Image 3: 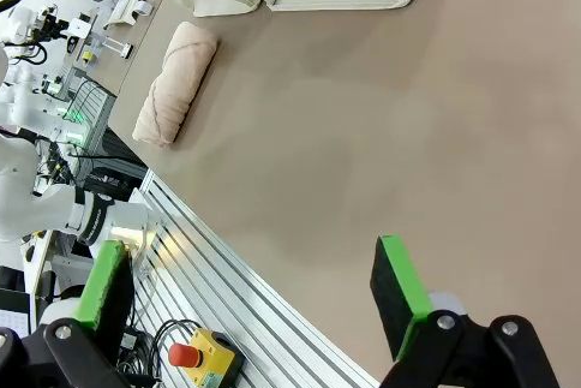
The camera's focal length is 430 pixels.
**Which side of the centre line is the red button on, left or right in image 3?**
left

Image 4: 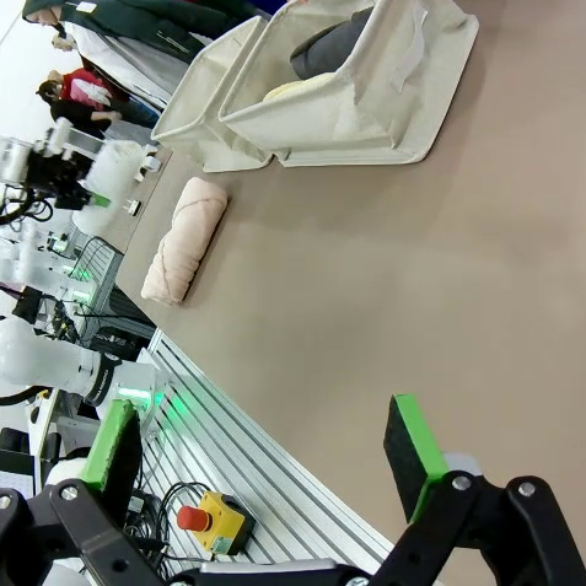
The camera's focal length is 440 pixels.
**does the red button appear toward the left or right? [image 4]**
left

